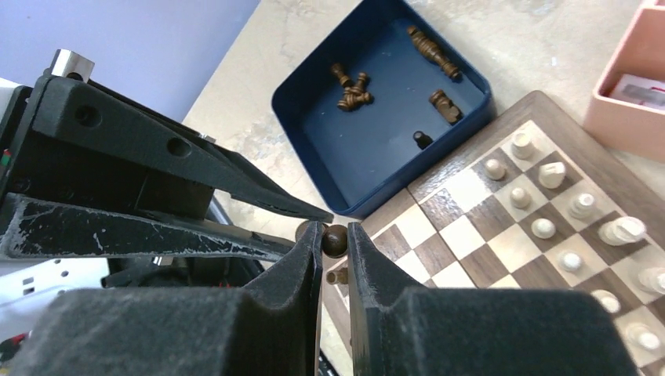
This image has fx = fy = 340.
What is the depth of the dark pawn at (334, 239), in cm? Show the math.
Physical size: about 1.3 cm
Endpoints: (334, 225), (334, 258)
Size in pixels = 258 - 225 = 33 px
Distance = focal length * physical size / size in pixels = 340 * 1.3 / 33 = 13.4 cm
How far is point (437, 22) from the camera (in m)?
0.376
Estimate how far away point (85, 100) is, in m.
0.118
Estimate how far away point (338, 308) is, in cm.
35.3
